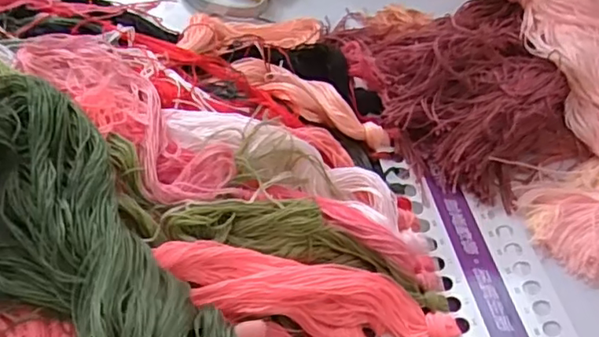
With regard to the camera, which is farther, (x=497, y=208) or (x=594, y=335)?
(x=497, y=208)

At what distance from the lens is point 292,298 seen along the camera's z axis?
1.051ft

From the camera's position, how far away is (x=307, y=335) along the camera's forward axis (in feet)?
1.08

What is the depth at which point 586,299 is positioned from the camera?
36.0 centimetres

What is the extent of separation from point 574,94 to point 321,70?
18.9 cm

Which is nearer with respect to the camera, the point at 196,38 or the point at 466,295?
the point at 466,295

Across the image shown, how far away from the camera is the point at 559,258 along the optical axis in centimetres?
37.3

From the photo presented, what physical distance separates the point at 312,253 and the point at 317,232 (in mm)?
13

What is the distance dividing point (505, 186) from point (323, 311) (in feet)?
0.54

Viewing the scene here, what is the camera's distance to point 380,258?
341mm

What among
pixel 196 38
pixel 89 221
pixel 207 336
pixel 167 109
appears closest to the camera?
pixel 207 336

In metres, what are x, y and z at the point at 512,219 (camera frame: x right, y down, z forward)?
(0.145, 0.035, 0.388)

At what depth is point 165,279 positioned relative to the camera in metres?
0.28

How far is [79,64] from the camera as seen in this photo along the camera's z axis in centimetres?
39.0

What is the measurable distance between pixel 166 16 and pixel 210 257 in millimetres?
256

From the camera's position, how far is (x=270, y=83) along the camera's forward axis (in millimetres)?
417

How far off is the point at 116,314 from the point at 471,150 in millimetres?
253

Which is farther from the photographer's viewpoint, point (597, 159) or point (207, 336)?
point (597, 159)

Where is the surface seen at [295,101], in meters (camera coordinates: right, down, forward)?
(-0.002, -0.047, 0.400)

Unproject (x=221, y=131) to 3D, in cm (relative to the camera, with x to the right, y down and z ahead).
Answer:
(-5.1, -2.4, 36.8)

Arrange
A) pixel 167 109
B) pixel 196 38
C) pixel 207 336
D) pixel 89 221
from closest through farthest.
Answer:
pixel 207 336
pixel 89 221
pixel 167 109
pixel 196 38

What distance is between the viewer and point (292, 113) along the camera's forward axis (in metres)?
0.40

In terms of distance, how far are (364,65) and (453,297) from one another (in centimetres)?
17.3
